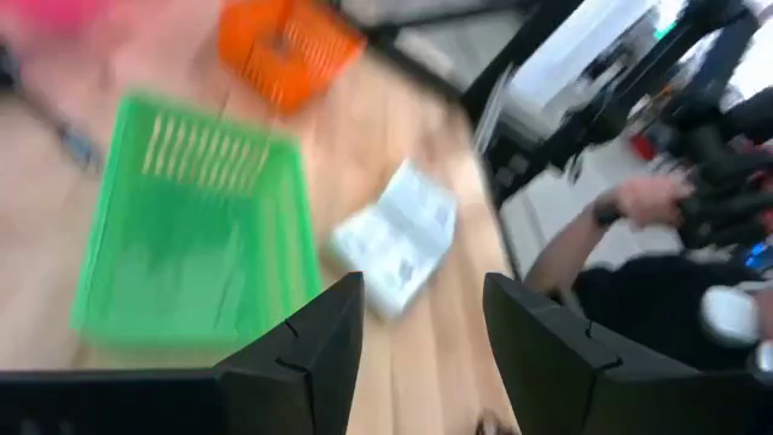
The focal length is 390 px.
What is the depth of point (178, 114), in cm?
24.6
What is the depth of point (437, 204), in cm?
41.3
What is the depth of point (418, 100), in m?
0.615
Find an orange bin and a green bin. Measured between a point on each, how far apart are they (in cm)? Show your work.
Orange bin: pixel (288, 42), depth ≈ 47.4 cm
Green bin: pixel (199, 272), depth ≈ 24.8 cm
Difference in the image plane ≈ 25.0 cm
Depth difference = 47.4 − 24.8 = 22.6 cm
Total distance = √(difference in the image plane² + depth difference²) = √(25.0² + 22.6²) = 33.7 cm
